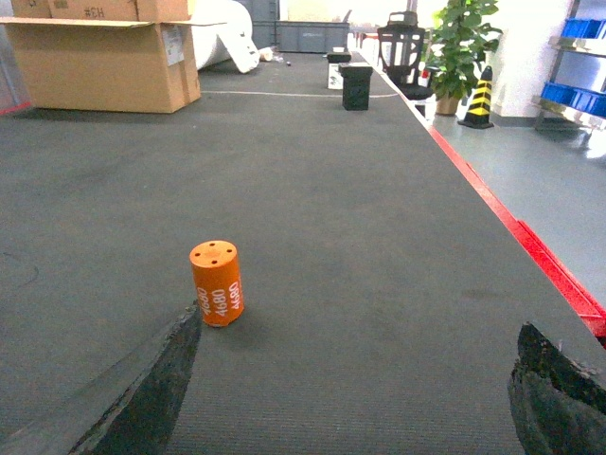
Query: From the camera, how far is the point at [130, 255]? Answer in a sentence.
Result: From where the picture was taken, the point at [130, 255] is about 50.5 cm away.
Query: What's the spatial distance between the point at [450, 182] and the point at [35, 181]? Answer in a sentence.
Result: The point at [450, 182] and the point at [35, 181] sit about 79.7 cm from each other.
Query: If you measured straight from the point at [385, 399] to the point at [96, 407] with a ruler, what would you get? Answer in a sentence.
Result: Measured in 3D, the distance from the point at [385, 399] to the point at [96, 407] is 30.6 cm.
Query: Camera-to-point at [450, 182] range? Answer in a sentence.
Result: The z-distance from the camera to the point at [450, 182] is 75.7 cm.
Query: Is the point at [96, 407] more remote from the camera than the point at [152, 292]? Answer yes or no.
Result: No
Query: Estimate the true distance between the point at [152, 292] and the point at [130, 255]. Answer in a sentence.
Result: The point at [152, 292] and the point at [130, 255] are 9.3 cm apart.
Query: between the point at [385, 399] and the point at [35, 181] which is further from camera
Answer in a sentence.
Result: In this photo, of the point at [385, 399] and the point at [35, 181], the more distant one is the point at [35, 181].
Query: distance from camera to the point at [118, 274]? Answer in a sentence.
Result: The estimated depth of the point at [118, 274] from the camera is 46.9 cm.
